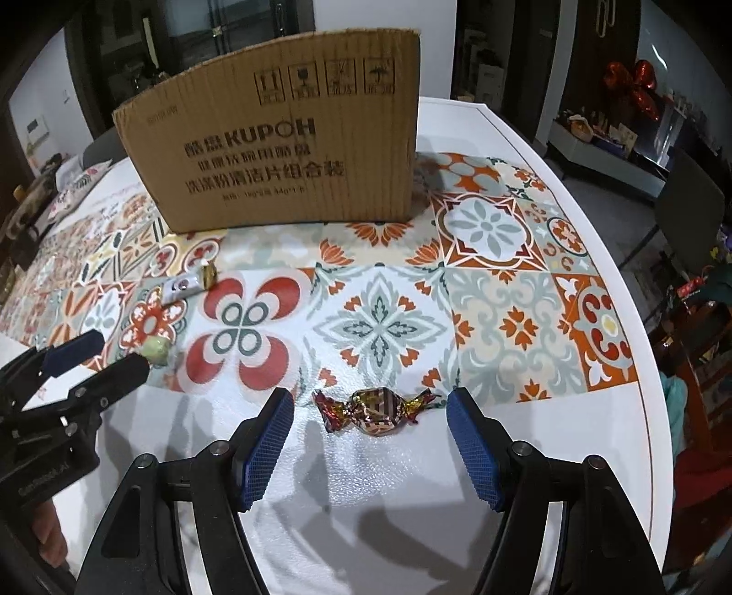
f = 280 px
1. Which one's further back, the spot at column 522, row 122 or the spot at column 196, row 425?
The spot at column 522, row 122.
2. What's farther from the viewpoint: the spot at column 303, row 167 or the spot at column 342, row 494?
The spot at column 303, row 167.
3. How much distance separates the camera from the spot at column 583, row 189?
About 1.539 meters.
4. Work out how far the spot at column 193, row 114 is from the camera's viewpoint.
About 0.123 meters.
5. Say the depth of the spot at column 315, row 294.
About 0.183 meters.
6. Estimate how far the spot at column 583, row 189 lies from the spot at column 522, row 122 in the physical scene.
About 1.095 meters.
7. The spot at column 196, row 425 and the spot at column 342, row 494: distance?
About 0.095 meters.
